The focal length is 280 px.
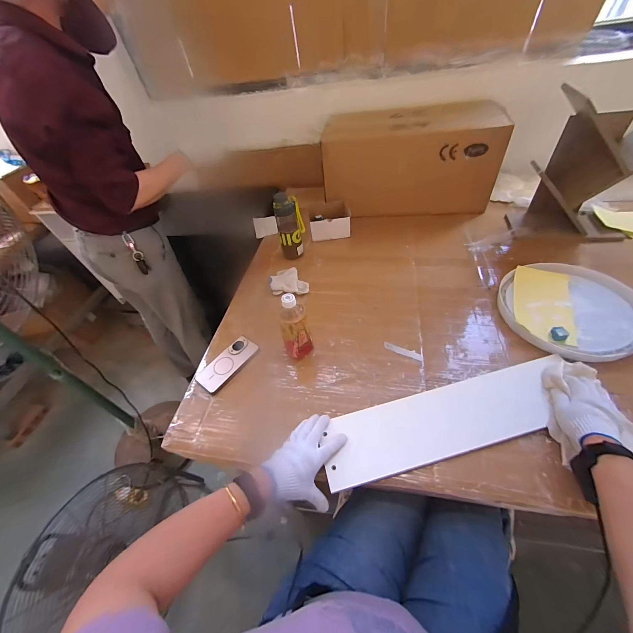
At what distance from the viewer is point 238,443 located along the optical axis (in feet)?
1.968

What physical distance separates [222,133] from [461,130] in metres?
1.099

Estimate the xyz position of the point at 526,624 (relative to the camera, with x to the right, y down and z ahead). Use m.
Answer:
(0.731, 1.072, 0.978)

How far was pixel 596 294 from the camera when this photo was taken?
2.384 ft

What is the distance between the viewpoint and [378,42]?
1.092 meters

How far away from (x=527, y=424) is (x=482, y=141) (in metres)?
0.892

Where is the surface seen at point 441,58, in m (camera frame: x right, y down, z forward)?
(0.509, -1.047, 1.139)

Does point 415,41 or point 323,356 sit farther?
point 415,41

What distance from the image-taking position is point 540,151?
3.907 ft

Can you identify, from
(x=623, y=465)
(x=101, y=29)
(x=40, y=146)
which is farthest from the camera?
(x=101, y=29)

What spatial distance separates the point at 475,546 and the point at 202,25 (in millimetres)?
1891

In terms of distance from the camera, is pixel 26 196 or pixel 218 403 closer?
pixel 218 403

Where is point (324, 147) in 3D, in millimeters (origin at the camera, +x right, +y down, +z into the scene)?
(30, -610, 1014)

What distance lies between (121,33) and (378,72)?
1109 millimetres

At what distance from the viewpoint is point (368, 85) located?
46.88 inches

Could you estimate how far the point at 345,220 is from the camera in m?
1.016

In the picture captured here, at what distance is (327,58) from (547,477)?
1528mm

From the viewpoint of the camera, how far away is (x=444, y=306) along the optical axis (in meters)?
0.805

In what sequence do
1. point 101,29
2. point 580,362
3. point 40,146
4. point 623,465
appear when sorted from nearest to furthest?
point 623,465
point 580,362
point 40,146
point 101,29

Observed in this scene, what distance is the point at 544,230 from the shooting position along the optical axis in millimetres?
995

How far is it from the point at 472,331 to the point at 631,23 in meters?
1.363

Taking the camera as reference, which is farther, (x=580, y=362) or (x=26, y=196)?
(x=26, y=196)

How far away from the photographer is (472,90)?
3.937 feet
